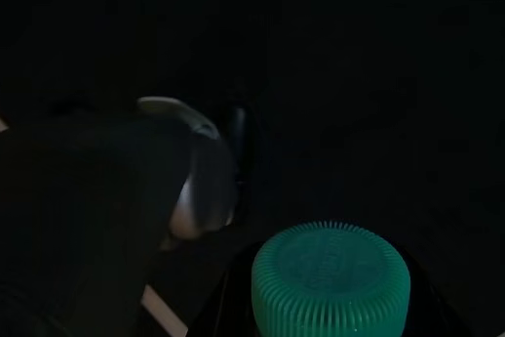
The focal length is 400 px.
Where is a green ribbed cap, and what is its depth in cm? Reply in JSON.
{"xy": [330, 283], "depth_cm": 6.5}
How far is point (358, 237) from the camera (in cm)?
7.7
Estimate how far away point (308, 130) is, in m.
0.58
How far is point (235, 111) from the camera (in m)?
0.57
